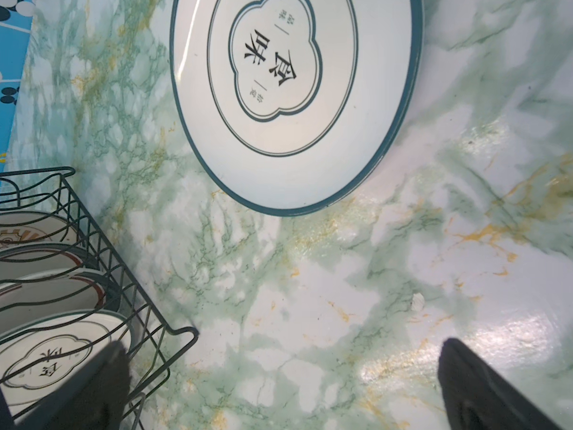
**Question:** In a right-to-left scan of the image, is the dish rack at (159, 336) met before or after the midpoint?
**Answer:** after

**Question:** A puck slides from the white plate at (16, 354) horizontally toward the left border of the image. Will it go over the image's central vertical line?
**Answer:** no

